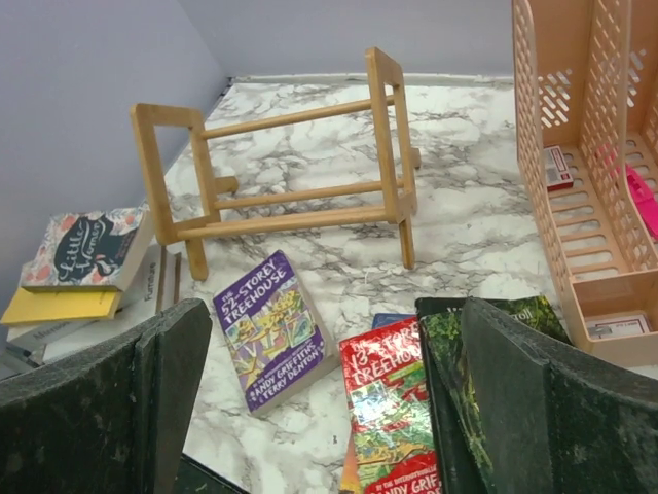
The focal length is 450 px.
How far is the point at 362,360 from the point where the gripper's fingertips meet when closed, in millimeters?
382

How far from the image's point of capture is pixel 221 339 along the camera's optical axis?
0.658 m

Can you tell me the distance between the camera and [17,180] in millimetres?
774

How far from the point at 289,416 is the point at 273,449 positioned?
41 millimetres

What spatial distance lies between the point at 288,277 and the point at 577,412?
57.5 centimetres

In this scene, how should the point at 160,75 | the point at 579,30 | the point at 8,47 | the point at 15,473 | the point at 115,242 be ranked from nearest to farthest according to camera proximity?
the point at 15,473 → the point at 579,30 → the point at 115,242 → the point at 8,47 → the point at 160,75

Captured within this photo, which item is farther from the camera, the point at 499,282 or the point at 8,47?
the point at 8,47

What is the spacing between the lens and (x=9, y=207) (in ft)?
2.526

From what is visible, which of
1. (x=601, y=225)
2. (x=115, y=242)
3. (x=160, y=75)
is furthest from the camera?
(x=160, y=75)

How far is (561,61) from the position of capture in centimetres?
50.8

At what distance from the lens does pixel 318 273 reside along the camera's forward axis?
0.662m

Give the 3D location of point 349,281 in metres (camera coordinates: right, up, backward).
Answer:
(0.029, -0.049, -0.634)

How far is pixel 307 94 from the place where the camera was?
92.6 cm

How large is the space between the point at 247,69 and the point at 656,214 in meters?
0.883

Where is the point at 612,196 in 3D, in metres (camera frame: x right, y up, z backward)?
(0.336, 0.060, -0.511)

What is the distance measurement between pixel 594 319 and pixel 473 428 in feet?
0.654

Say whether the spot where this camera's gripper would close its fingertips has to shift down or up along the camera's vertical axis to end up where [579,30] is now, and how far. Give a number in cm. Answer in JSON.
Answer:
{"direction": "up", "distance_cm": 25.9}

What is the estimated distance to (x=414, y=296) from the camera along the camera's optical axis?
582mm

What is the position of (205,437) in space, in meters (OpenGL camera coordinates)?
(-0.160, -0.247, -0.581)

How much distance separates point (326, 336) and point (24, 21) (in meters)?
0.715

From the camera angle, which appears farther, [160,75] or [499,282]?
[160,75]

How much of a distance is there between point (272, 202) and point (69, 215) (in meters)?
0.335

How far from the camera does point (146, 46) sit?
0.929 meters

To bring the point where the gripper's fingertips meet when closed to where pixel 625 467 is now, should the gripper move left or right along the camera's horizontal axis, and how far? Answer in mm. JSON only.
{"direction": "right", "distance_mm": 39}

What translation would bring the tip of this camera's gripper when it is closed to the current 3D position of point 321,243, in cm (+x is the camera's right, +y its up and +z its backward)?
(-1.2, 2.5, -54.2)

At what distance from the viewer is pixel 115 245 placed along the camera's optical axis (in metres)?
0.667

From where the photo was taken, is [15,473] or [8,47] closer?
[15,473]
